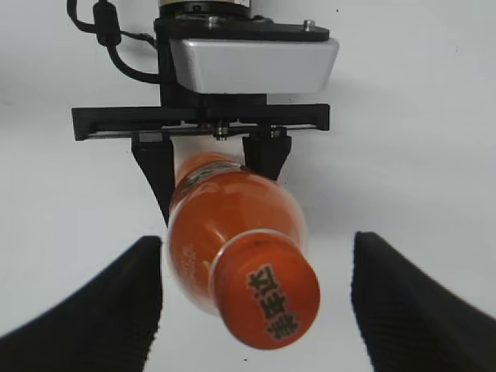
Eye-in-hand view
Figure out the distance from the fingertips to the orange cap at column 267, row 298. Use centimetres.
About 1.4 centimetres straight-line.
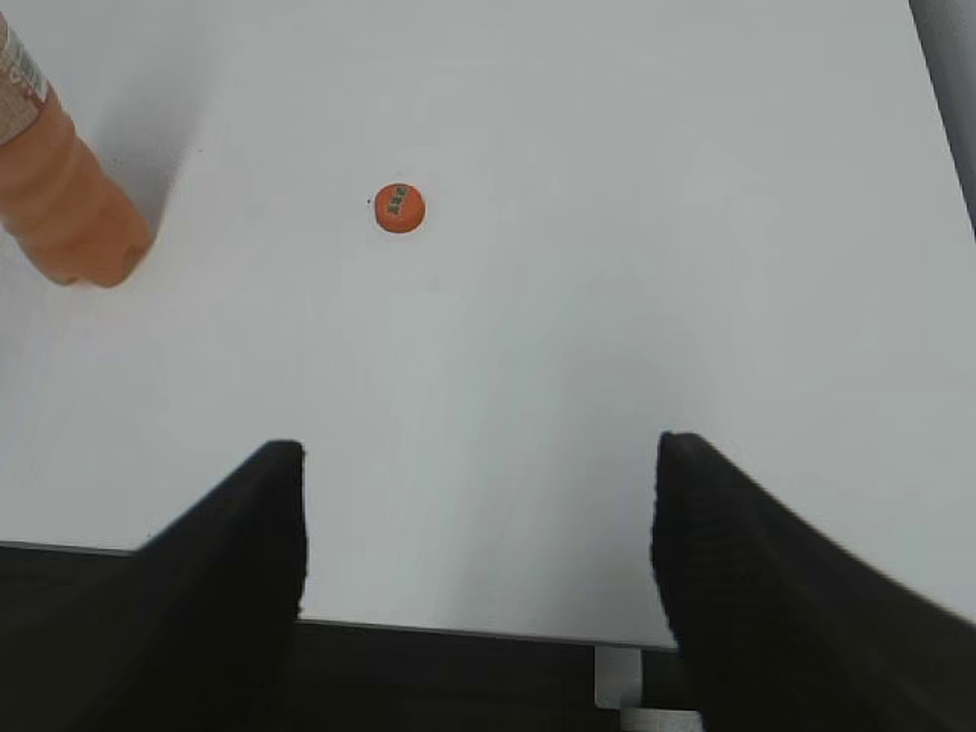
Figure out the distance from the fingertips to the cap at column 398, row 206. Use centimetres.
About 33.7 centimetres straight-line.
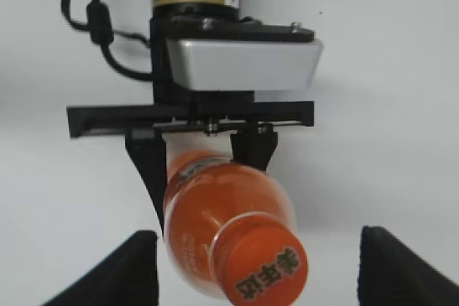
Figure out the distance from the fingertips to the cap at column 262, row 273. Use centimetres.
About 0.8 centimetres straight-line.
